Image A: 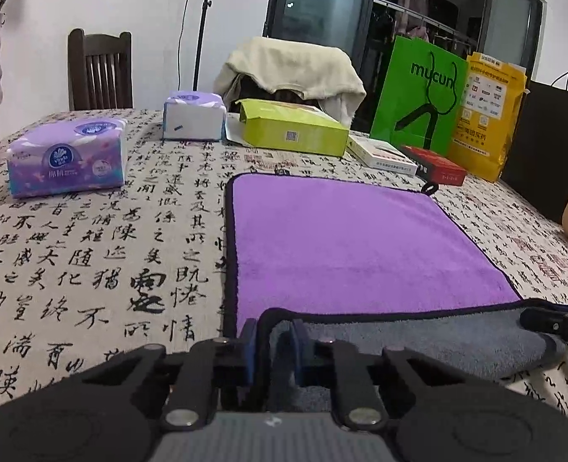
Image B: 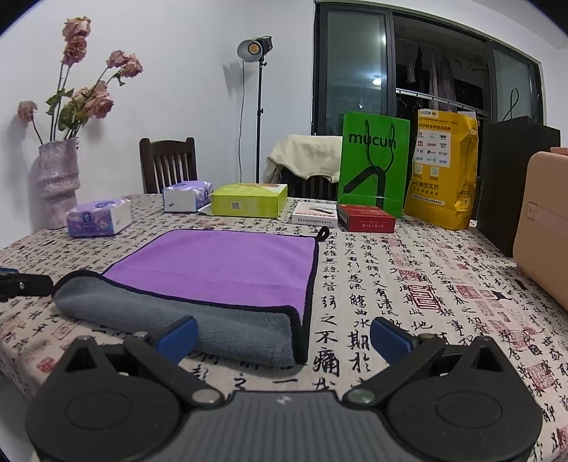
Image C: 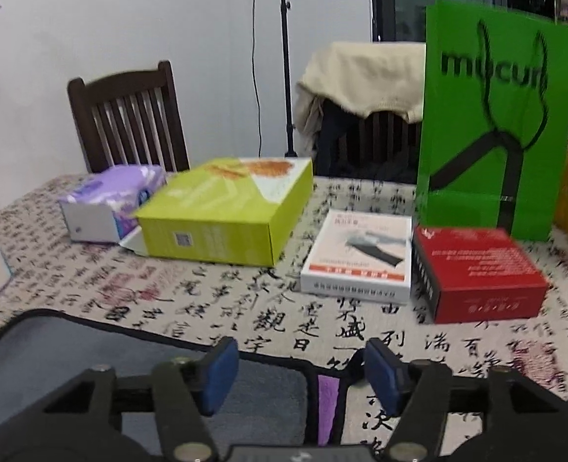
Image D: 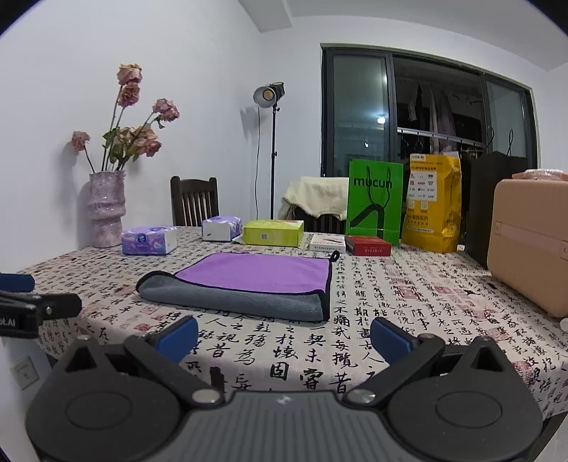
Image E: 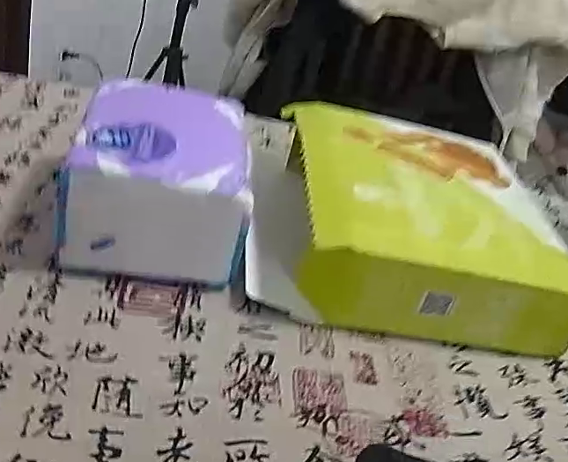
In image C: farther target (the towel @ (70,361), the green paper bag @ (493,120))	The green paper bag
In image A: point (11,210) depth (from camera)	9.2 inches
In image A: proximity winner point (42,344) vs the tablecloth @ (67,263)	Point (42,344)
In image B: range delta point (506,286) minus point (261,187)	-14.9 inches
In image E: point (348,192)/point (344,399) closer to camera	Point (344,399)
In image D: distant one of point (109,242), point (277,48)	Point (277,48)
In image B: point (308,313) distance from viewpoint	10.4 inches
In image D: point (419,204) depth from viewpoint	30.6 inches
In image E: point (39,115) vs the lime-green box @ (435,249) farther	Point (39,115)
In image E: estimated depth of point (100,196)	12.8 inches
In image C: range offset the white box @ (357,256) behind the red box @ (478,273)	2.3 inches
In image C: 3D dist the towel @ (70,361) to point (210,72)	54.3 inches
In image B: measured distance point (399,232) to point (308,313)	15.2 inches
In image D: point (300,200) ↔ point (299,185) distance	4.3 inches
